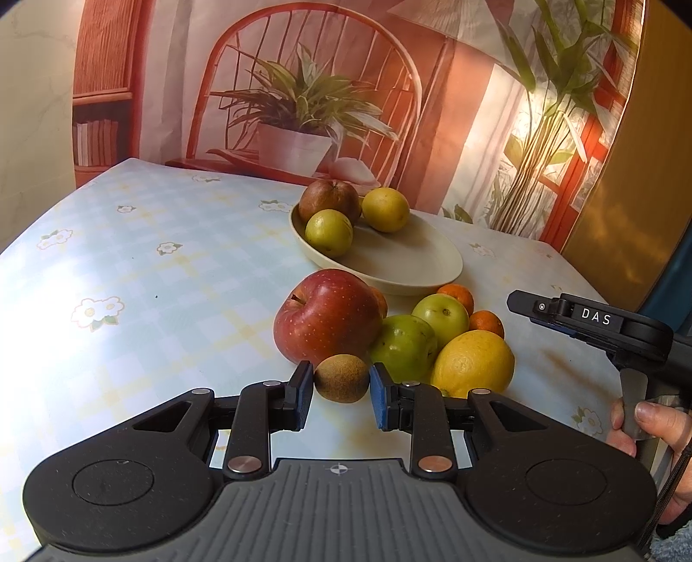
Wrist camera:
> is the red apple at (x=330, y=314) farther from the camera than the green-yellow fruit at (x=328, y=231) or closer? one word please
closer
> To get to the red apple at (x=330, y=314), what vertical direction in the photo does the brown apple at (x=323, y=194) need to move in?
down
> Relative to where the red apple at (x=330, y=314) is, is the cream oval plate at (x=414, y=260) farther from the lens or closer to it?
farther
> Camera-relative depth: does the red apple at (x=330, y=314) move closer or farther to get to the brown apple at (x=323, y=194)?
farther
